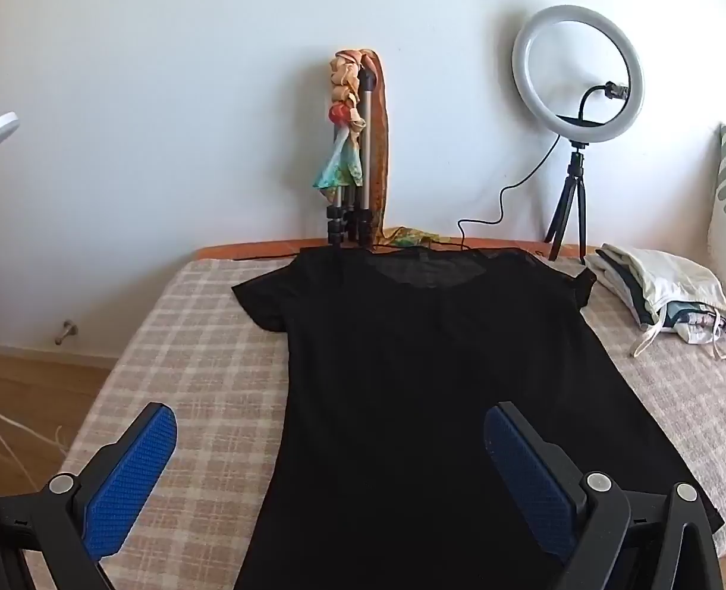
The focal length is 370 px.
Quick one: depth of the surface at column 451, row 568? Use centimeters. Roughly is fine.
approx. 17 cm

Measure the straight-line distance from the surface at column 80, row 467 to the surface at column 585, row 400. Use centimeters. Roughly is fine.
approx. 45 cm

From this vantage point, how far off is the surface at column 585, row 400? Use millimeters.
approx. 285 mm

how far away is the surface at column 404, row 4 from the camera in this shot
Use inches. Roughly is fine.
approx. 16 in

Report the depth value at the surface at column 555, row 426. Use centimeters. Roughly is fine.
approx. 26 cm

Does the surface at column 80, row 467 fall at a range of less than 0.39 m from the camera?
yep

